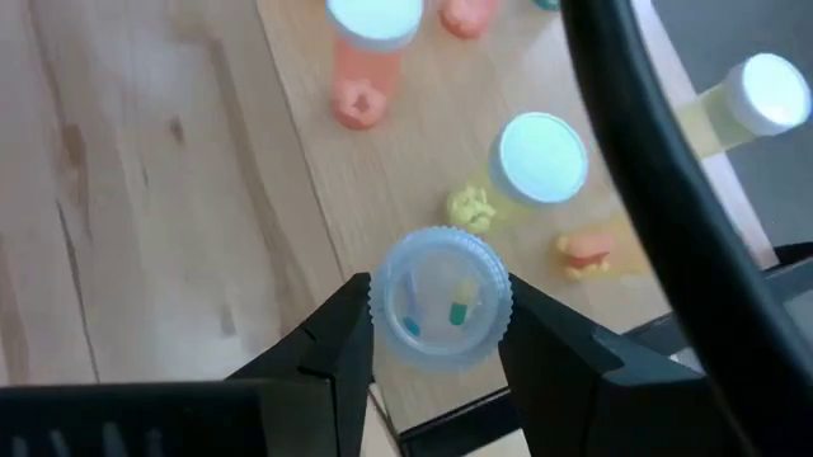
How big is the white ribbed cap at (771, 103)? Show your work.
Actual span ≈ 2.6 cm
Opposite edges: (749, 59), (785, 129)
Span in the image = √((785 - 749)² + (129 - 59)²) = 79 px
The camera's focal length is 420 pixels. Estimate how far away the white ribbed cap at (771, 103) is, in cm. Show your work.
Distance = focal length × actual span / span in the image = 420 × 2.6 / 79 = 13.8 cm
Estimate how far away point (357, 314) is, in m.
0.081
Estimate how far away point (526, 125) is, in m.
0.112
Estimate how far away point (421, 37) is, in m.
0.185
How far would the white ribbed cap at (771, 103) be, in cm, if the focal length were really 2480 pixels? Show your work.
Distance = focal length × actual span / span in the image = 2480 × 2.6 / 79 = 81.6 cm
